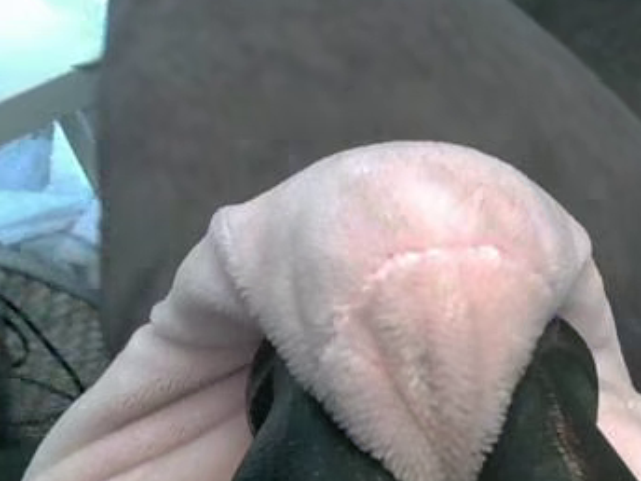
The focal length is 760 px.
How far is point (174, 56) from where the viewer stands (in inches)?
13.56

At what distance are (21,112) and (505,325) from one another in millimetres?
856

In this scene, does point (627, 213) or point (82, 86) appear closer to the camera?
point (627, 213)

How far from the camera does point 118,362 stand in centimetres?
12.0

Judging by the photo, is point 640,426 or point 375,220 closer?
point 375,220

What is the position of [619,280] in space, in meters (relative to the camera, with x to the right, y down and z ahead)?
(0.099, 0.013, 0.246)

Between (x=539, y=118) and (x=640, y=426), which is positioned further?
(x=539, y=118)

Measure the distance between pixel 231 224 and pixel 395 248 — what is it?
0.026 metres

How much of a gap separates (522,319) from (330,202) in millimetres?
20

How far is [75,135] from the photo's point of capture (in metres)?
0.984

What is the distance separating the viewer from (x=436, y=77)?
0.305 m

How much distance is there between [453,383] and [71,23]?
96.0 centimetres

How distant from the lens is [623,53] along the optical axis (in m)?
0.504

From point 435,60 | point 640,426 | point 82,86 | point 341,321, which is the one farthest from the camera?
point 82,86

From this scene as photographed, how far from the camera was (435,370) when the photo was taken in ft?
0.197

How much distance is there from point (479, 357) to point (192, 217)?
211 mm

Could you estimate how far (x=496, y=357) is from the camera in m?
0.062

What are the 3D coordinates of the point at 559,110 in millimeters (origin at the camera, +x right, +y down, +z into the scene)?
(96, -52, 302)

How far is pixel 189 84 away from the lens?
320mm

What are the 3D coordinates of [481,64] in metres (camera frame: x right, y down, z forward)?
(0.067, -0.074, 0.319)

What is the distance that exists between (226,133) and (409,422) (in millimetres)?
238

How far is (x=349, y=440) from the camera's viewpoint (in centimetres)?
6.0

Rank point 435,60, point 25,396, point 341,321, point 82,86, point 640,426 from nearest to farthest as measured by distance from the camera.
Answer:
point 341,321 < point 640,426 < point 435,60 < point 25,396 < point 82,86
